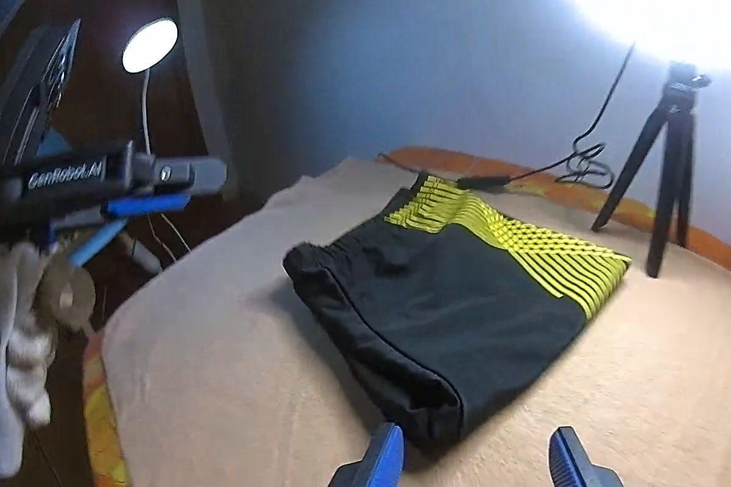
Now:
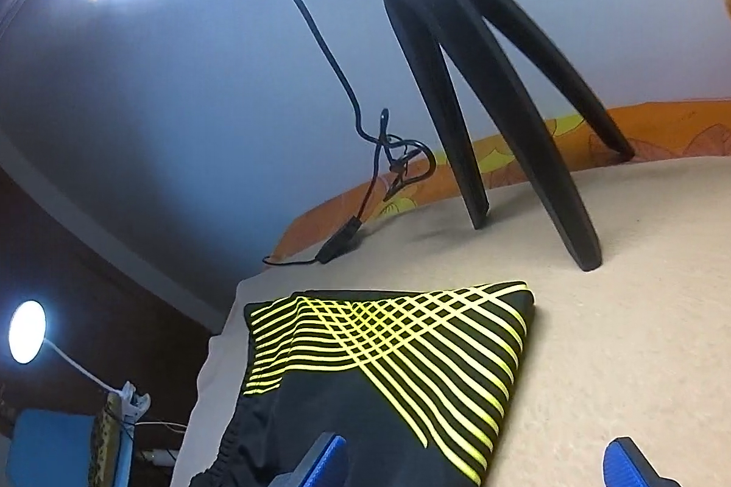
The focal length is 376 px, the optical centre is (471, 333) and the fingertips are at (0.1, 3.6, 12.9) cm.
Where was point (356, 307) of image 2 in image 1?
[512, 221]
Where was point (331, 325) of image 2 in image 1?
[491, 221]
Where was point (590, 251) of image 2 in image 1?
[656, 269]
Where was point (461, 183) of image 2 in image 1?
[606, 207]
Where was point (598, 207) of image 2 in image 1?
[662, 257]
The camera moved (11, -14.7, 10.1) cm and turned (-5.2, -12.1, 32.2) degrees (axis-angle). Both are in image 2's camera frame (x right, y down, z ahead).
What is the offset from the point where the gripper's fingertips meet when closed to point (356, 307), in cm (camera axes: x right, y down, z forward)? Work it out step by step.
Same point in image 1: (512, 221)
Lens distortion: small
With the camera's turn undone = (512, 221) rotated by (5.2, 12.1, -32.2) degrees = (512, 153)
Disparity in x = 512 − 356 = 156 px
Pixels from centre = 512 − 471 = 41 px
Depth = (focal length × move right − pixels from centre × move ahead) ÷ disparity = (376 × 11 − 41 × 10.1) ÷ 156 = (4136 − 414.1) ÷ 156 = 3721.9 ÷ 156 = 23.9 cm
Right of the camera ≈ -7.5 cm
Down from the camera ≈ -1.7 cm
Offset = (right, down, depth) − fingertips = (-7.5, -1.7, 23.9) − (0.1, 3.6, 12.9) = (-7.6, -5.3, 11.0) cm
Is that point where the fingertips would close? no
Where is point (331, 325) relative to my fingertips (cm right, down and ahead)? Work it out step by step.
Same point in image 1: (491, 221)
Lens distortion: small
With the camera's turn undone = (491, 221) rotated by (5.2, 12.1, -32.2) degrees = (494, 167)
Disparity in x = 494 − 331 = 163 px
Pixels from centre = 494 − 471 = 23 px
Depth = (focal length × move right − pixels from centre × move ahead) ÷ disparity = (376 × 11 − 23 × 10.1) ÷ 163 = (4136 − 232.3) ÷ 163 = 3903.7 ÷ 163 = 23.9 cm
Right of the camera ≈ -9.4 cm
Down from the camera ≈ -0.5 cm
Offset = (right, down, depth) − fingertips = (-9.4, -0.5, 23.9) − (0.1, 3.6, 12.9) = (-9.5, -4.1, 11.0) cm
Is that point where the fingertips would close? no
